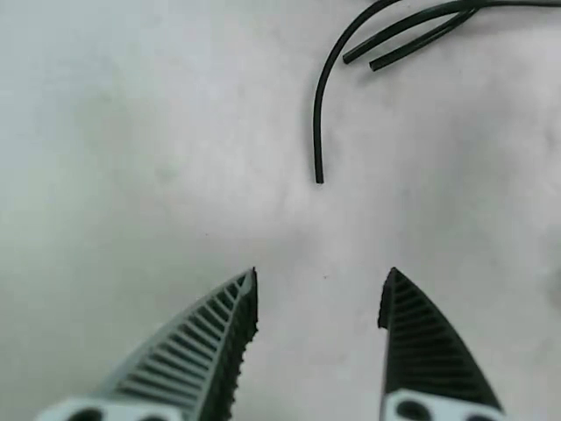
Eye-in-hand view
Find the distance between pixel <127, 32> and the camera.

19.3 centimetres

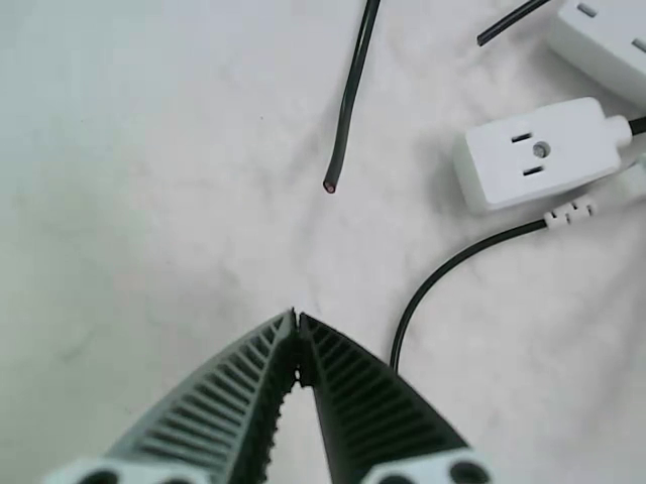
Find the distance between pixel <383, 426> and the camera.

8.8 centimetres

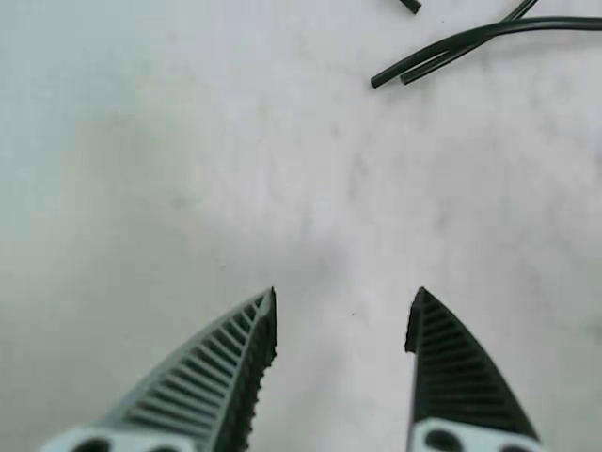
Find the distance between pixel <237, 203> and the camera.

17.5 centimetres

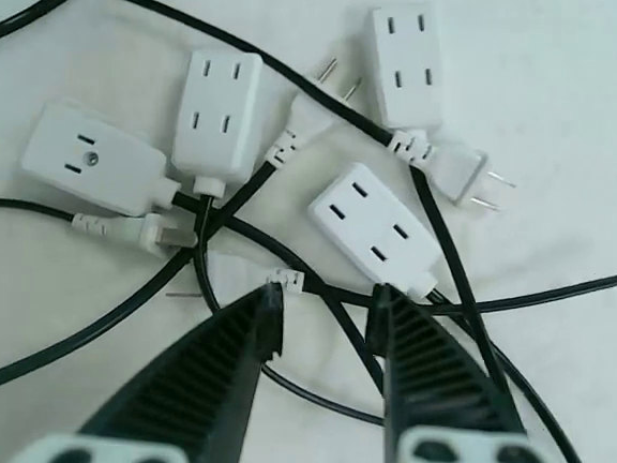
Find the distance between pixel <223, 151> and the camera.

18.0 centimetres

